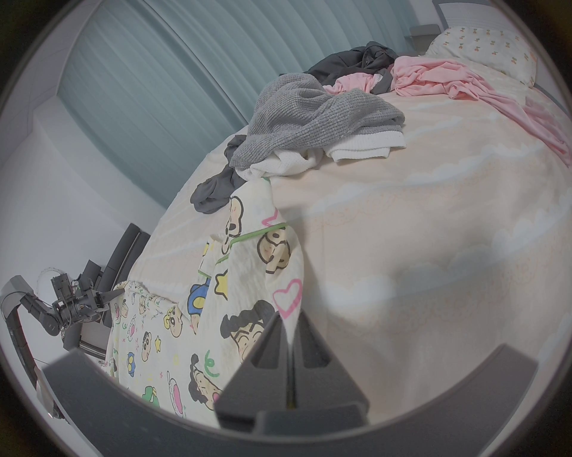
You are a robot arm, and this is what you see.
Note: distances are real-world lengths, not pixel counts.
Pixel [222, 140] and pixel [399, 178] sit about 58 inches from each other.
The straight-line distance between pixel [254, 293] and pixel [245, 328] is 1 inch.
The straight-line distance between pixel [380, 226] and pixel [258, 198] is 3 inches.
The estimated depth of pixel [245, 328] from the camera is 3 inches.
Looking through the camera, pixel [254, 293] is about 4 inches away.
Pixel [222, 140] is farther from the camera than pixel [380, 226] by 44 inches.
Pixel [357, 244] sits 4 inches from the camera.
